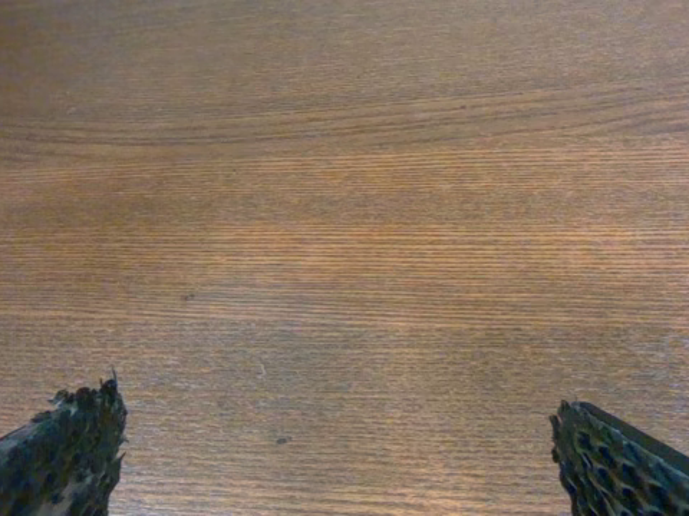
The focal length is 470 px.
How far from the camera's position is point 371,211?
0.225 meters

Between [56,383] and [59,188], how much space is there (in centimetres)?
11.9

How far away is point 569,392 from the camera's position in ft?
0.565

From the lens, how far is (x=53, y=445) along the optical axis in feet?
0.249

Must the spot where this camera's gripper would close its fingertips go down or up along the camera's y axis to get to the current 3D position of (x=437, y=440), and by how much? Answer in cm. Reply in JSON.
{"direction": "down", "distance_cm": 3.4}

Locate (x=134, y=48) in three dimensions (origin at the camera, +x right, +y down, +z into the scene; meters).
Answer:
(-0.146, -0.146, 0.323)

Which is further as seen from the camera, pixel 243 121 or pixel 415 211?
pixel 243 121

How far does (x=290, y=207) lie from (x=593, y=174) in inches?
5.72

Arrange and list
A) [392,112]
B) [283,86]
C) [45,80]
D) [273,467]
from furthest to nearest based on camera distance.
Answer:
[45,80]
[283,86]
[392,112]
[273,467]

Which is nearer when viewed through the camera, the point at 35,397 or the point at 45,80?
the point at 35,397

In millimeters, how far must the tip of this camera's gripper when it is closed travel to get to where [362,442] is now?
88

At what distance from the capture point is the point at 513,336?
18.6 centimetres

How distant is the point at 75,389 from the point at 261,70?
0.205 m

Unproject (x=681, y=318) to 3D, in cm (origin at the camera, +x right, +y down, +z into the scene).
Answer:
(13.1, 2.4, 17.8)

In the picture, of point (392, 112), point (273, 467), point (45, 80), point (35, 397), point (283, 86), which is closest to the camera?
point (273, 467)

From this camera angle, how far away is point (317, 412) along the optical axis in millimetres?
184

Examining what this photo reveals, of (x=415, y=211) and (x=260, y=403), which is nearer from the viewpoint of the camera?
(x=260, y=403)

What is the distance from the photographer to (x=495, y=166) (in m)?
0.226

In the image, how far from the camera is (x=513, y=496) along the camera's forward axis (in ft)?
0.521

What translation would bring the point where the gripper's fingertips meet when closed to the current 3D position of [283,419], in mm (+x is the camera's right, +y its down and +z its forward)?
(-24, 30, 89)

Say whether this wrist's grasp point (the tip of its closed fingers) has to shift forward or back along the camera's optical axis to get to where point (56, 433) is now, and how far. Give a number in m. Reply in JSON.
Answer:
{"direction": "back", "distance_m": 0.018}

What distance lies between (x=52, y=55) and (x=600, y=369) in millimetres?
396

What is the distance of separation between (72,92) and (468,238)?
0.278 meters

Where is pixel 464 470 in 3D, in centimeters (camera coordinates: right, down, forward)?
(4.3, 7.6, 16.5)

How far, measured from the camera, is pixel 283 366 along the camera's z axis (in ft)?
0.640

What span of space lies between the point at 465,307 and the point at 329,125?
12.8 cm

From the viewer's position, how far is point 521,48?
0.263 m
